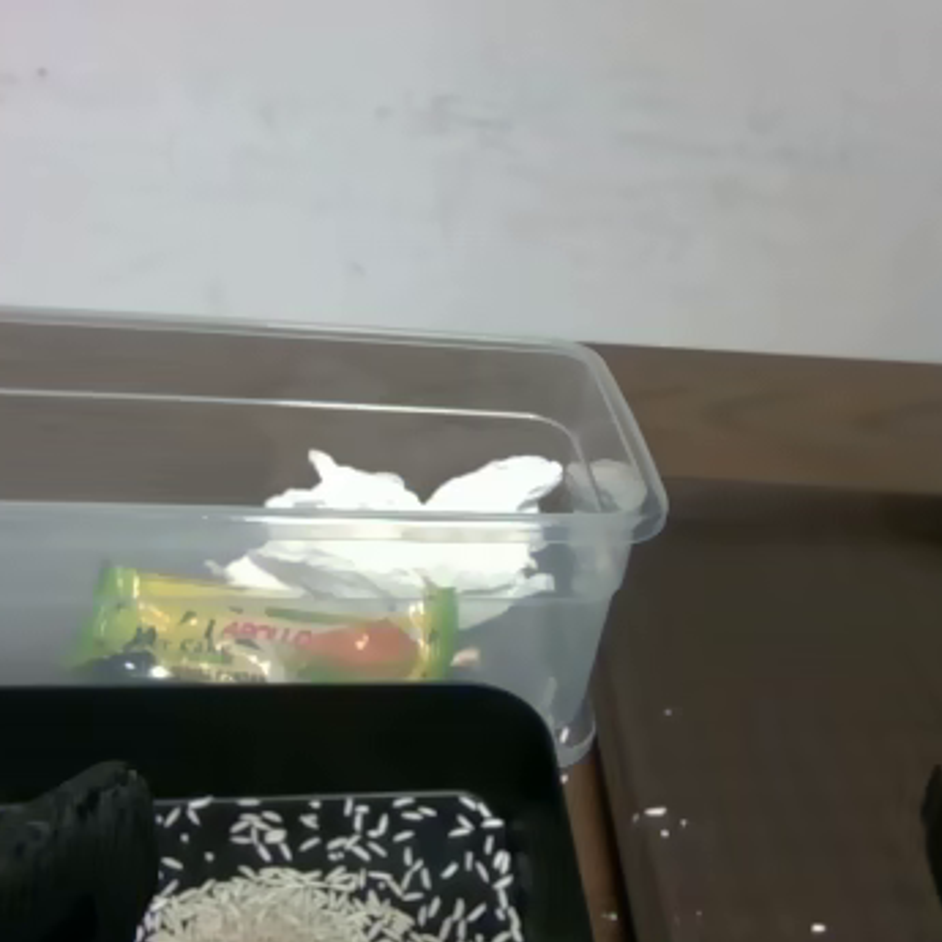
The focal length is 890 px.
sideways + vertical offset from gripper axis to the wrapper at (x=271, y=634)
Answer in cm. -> Go 7.8 centimeters to the left and 8.2 centimeters down.
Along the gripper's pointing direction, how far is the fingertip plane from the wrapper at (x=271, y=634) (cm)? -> I'd say 14.7 centimeters.
